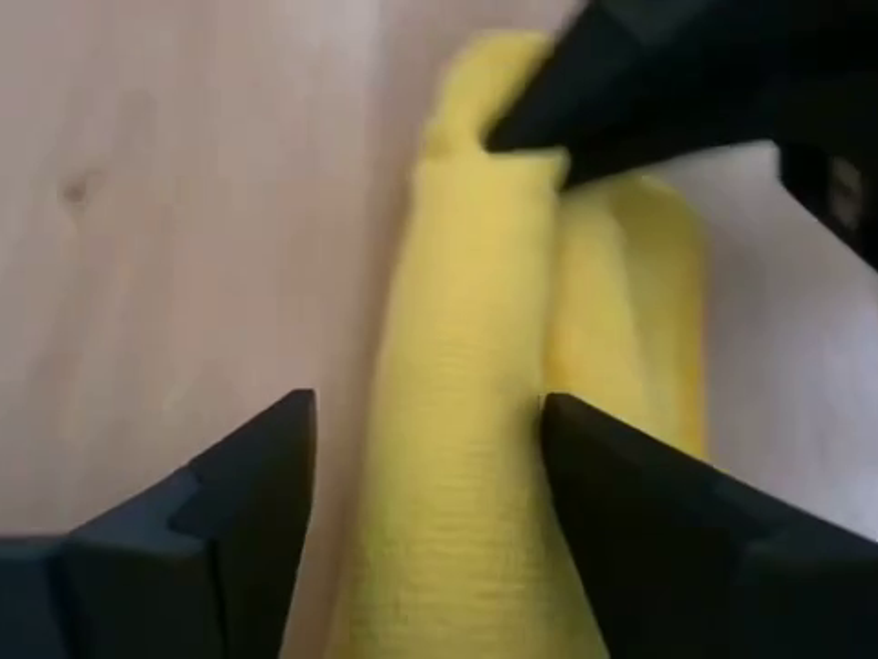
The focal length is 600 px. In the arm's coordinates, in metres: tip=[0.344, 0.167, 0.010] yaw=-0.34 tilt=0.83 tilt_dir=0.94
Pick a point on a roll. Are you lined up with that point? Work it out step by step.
Roll: pixel (480, 440)
Going straight down, the gripper lands at: (438, 432)
Error right in the image ~ 0.005 m
Error up in the image ~ -0.002 m
Image right, in the arm's axes = (cos(yaw), sin(yaw)) = (cos(-0.34), sin(-0.34)) = (0.943, -0.333)
Image up, in the arm's axes = (-sin(yaw), cos(yaw)) = (0.333, 0.943)
Move = error right * image right + error up * image up = 0.005 * (0.943, -0.333) + (-0.002) * (0.333, 0.943) = (0.004, -0.004) m
Target = tip + move = (0.344, 0.167) + (0.004, -0.004) = (0.348, 0.163) m
Length of the move = sqrt(0.004**2 + (-0.004)**2) = 0.006 m
Lined up (within 0.02 m)? 0.006 < 0.02, so yes
